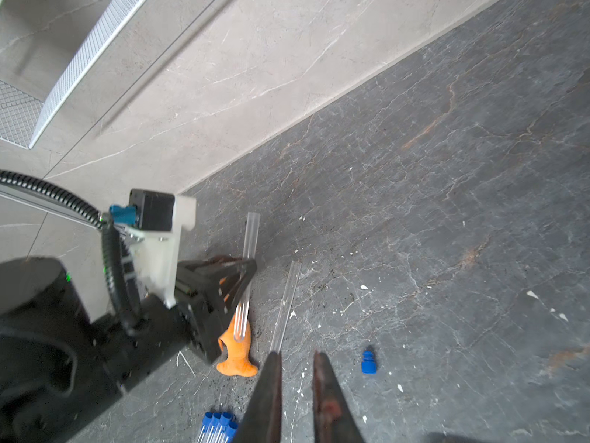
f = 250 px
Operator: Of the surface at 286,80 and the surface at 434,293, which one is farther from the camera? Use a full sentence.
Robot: Of the surface at 434,293 and the surface at 286,80, the more remote from the camera is the surface at 286,80.
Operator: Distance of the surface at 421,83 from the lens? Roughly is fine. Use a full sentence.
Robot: The surface at 421,83 has a depth from the camera of 38 centimetres.
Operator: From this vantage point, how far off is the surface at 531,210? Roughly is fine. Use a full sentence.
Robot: Seen from the camera, the surface at 531,210 lies at a depth of 25 centimetres.
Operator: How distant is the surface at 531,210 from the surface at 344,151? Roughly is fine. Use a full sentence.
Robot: Going straight from the surface at 344,151 to the surface at 531,210 covers 25 centimetres.
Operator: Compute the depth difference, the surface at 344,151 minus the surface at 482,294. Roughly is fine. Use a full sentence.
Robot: Taking the surface at 482,294 as the reference, the surface at 344,151 is farther away by 17 centimetres.
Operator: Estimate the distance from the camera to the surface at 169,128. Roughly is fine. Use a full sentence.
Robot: From where the picture was taken, the surface at 169,128 is about 54 centimetres away.
